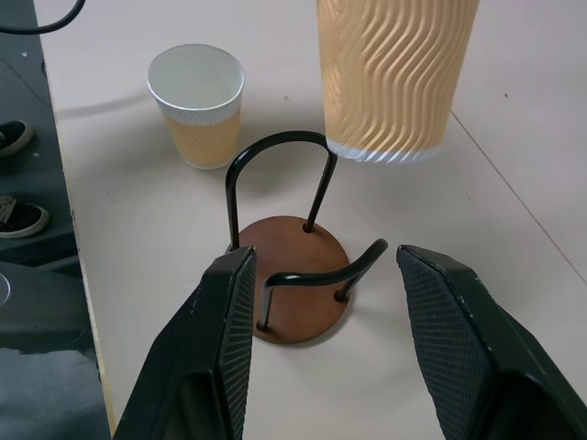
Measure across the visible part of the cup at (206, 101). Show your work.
True size ≈ 6.6 cm
Endpoints: (165, 121), (243, 85)
Apparent size = √((243 - 165)² + (121 - 85)²) = 86 px
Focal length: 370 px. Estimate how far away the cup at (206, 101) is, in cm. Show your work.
Distance = focal length · true size / apparent size = 370 · 6.6 / 86 = 28.4 cm
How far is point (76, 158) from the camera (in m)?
0.33
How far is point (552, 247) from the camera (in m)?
0.34
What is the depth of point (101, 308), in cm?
27.4
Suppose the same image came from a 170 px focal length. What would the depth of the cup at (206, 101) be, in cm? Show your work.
Distance = focal length · true size / apparent size = 170 · 6.6 / 86 = 13.0 cm
